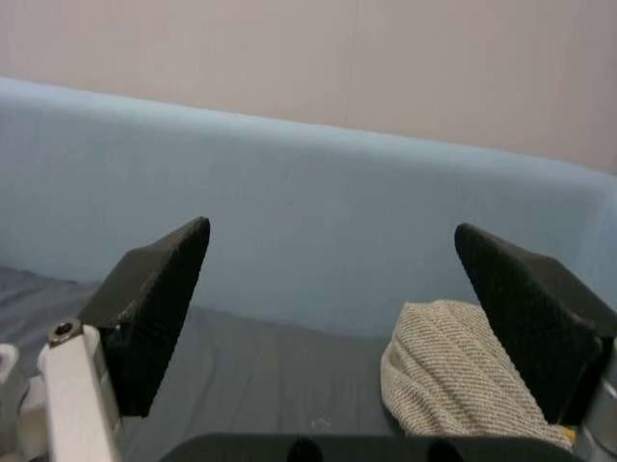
1. The garment at 463,380 and point 454,286: which one is nearer to the camera?
the garment at 463,380
2. Can you tell how far point 113,203 is from the camera in cm?
roughly 78.7 cm
3. For this image, determine the depth of point 396,199. In cm, please.
roughly 73.4 cm
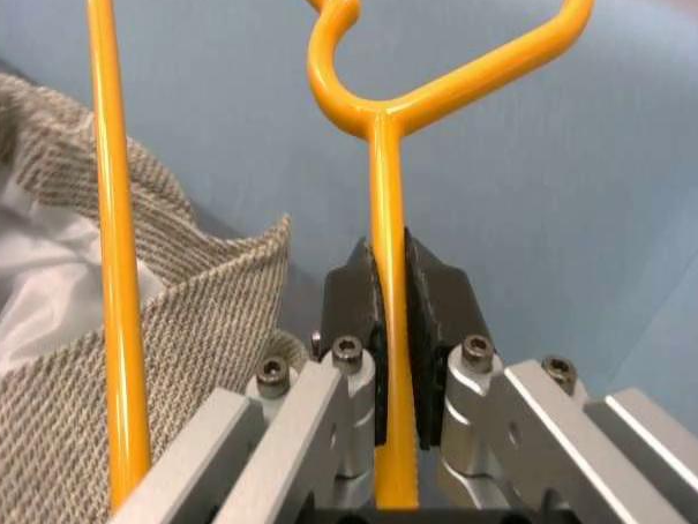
4. Point 38,372 and point 163,366: which one is nearer to the camera?
point 38,372
5. Can you tell how far point 355,188 is from the camera in cm?
roughly 49.8 cm
6. For this image, determine the depth of point 219,194. In cm, please.
roughly 60.1 cm
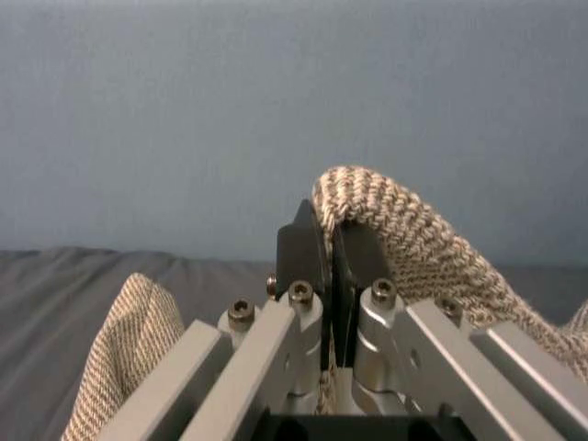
7. The garment at 403,231 and point 436,105: which one is nearer to the camera?
the garment at 403,231
8. Can you tell how far point 152,162 is from the camera in cm?
roughly 51.8 cm
9. For this image, determine the depth of point 462,190. In cm, please.
roughly 51.5 cm
